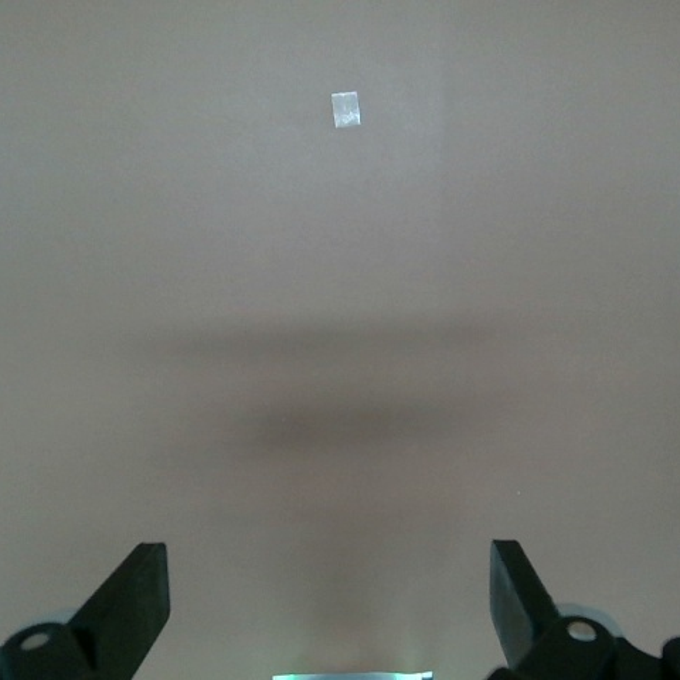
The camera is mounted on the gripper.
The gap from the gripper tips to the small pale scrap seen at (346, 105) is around 44.6 cm.
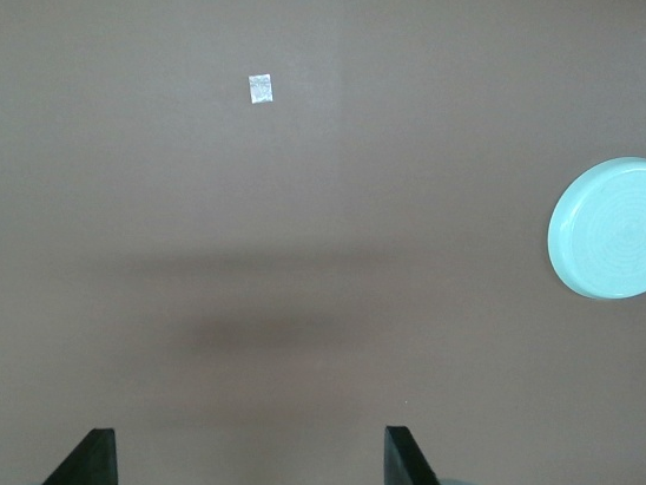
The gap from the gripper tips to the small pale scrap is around 43.8 cm.
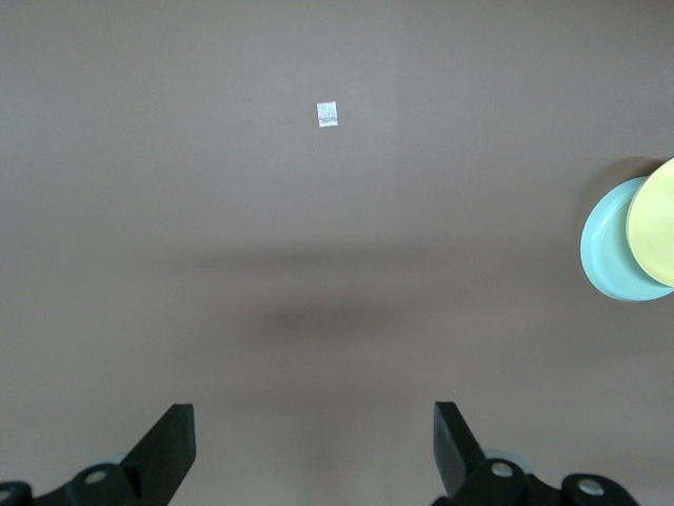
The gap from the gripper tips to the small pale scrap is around 43.7 cm.
